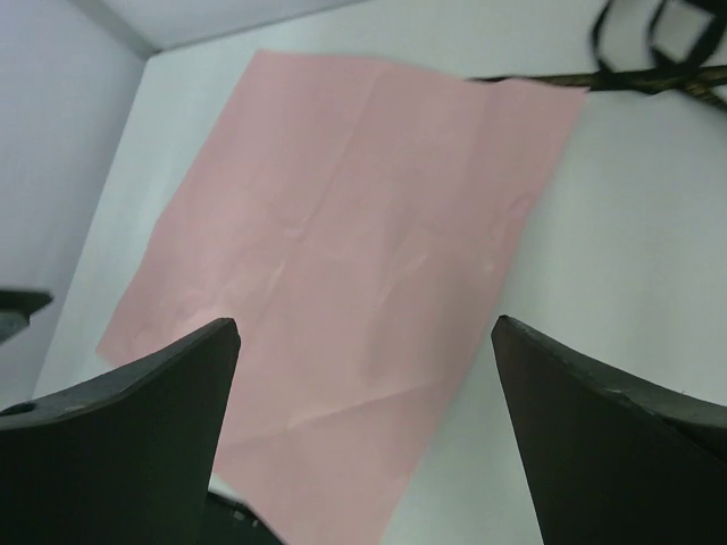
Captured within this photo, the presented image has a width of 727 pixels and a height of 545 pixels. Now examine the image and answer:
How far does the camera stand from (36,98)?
71.9cm

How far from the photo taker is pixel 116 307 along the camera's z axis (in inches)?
27.68

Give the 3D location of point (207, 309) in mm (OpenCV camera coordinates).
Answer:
(-218, 45, 600)

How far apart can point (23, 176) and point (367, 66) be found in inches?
22.91

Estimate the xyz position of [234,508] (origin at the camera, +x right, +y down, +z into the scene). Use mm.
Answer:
(-154, 267, 506)

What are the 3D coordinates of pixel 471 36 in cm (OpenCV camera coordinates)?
(12.9, -29.9, 55.0)

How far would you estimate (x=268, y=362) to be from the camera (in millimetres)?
541

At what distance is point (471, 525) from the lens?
0.40 metres

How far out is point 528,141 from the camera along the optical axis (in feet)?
1.55

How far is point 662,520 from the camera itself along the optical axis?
0.222ft

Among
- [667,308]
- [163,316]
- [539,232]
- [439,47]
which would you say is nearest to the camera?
[667,308]

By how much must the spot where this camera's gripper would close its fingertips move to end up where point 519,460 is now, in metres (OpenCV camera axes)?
(0.137, 0.149, 0.247)

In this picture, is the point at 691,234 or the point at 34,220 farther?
the point at 34,220

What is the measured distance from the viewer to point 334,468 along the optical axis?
467mm

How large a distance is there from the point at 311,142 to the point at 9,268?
535mm

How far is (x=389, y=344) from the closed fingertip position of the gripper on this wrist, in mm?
337

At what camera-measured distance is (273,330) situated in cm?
55.1

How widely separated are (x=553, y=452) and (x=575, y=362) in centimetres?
2.2

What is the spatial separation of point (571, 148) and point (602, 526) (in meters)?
0.44

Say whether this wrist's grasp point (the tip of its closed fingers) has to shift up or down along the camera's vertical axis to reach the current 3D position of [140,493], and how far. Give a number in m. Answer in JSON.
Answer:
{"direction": "down", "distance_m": 0.025}

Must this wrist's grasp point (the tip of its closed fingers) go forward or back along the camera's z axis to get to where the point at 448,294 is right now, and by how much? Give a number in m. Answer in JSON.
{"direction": "forward", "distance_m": 0.318}

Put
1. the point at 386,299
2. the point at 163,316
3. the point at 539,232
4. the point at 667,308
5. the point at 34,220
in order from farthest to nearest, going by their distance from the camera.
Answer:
the point at 34,220 → the point at 163,316 → the point at 386,299 → the point at 539,232 → the point at 667,308

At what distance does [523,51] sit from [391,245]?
273 millimetres

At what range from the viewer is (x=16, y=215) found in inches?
27.88

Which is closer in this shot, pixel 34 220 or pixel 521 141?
pixel 521 141

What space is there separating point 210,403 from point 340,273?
0.41 metres
